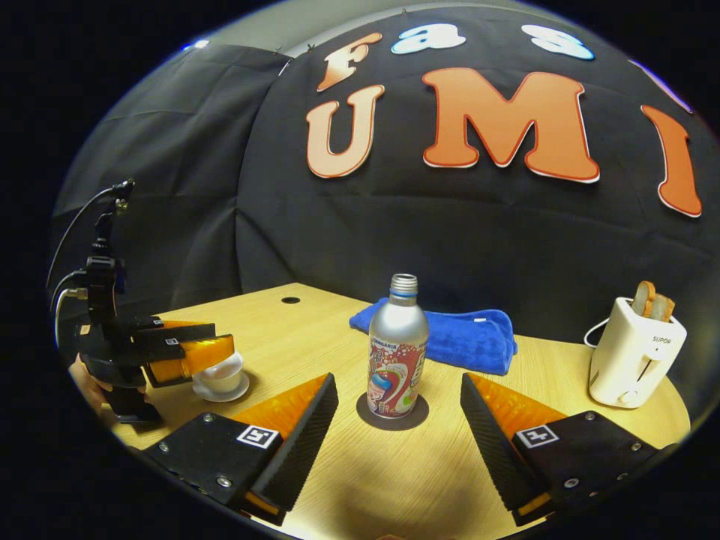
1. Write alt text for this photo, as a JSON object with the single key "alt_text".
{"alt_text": "Wide-angle view past two black and orange gripper fingers of a wooden table holding a metallic bottle, a blue cloth, a white cup on a saucer and a white toaster, with large letters on a black curtain behind."}
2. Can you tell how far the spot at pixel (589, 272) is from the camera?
29.0 centimeters
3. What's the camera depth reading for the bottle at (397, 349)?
20.5 centimeters
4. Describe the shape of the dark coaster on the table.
It is a flat, round disc.
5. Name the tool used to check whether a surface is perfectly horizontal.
A spirit level
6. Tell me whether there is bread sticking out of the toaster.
Yes, there is.
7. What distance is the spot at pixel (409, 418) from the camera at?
23.8 centimeters
